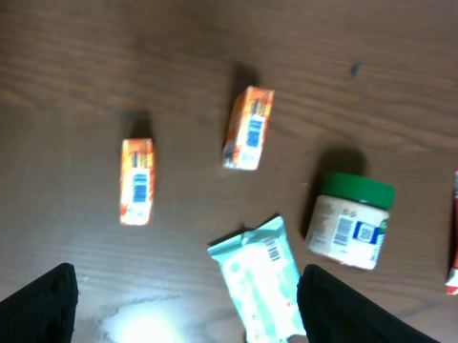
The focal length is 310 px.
**If something were placed exactly halfway between the packet at [254, 256] and the green-lidded jar, would it appear to the right of the packet at [254, 256]?**
yes

**To close the gap between the green-lidded jar and the packet at [254, 256] by moving only the green-lidded jar, which way should the arm slide it in the image, left or right?**
left

